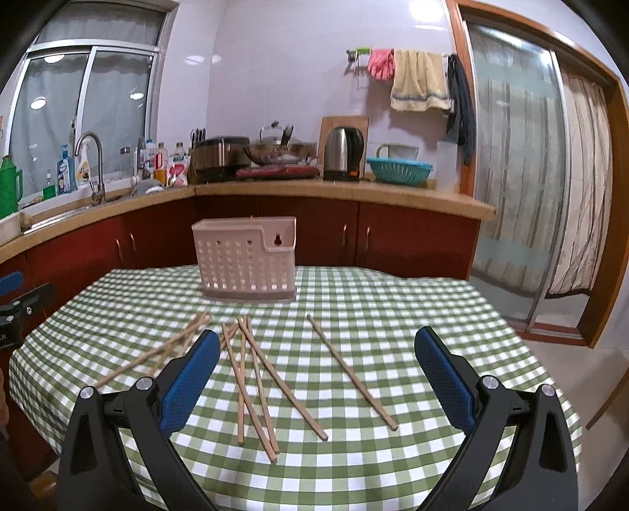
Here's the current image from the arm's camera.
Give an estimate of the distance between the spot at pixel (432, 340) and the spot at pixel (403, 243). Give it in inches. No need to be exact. Just about 26 in.
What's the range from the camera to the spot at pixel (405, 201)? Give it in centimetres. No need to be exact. The camera is 64 cm from the spot at pixel (405, 201).
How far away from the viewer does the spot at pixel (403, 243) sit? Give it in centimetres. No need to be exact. Its depth is about 70 cm.
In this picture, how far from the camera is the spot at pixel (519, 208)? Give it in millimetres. About 1095 mm from the camera.
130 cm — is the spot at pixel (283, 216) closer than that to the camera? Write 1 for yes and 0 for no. 1
